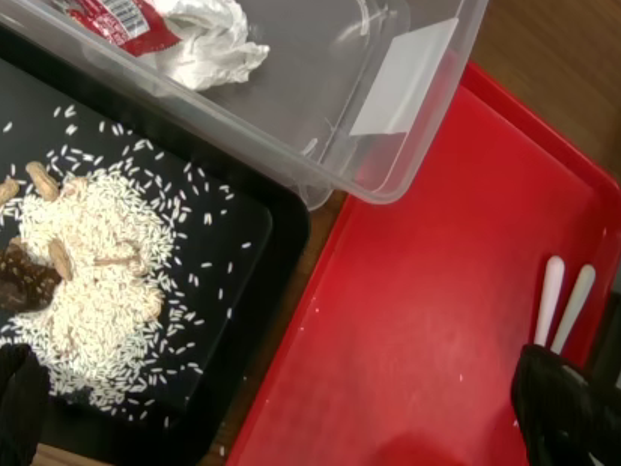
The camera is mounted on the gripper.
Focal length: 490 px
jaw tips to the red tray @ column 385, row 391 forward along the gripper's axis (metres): 0.207
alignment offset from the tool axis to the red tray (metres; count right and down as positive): (0.083, 0.235)
